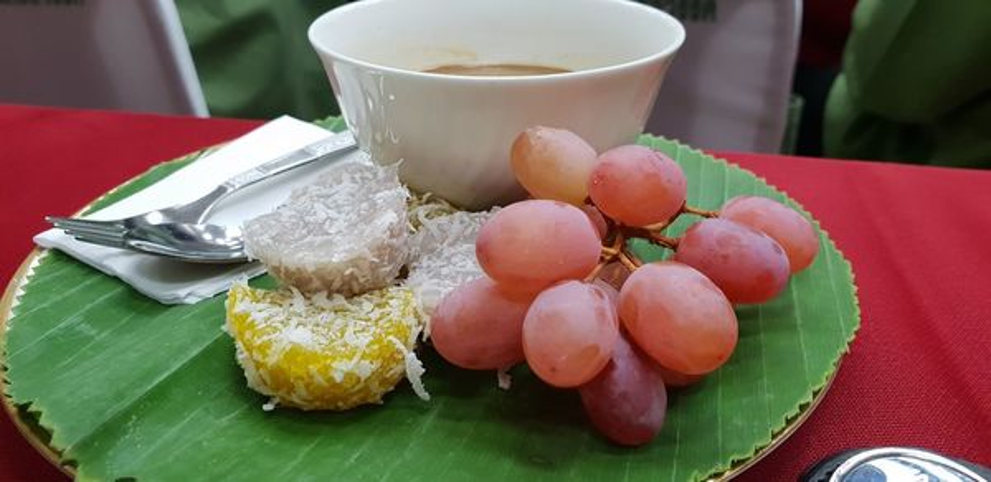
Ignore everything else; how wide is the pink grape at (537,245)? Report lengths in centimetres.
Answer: 1.9
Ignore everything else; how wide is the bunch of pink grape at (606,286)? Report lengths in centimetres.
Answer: 8.4
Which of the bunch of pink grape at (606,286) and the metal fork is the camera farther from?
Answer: metal fork
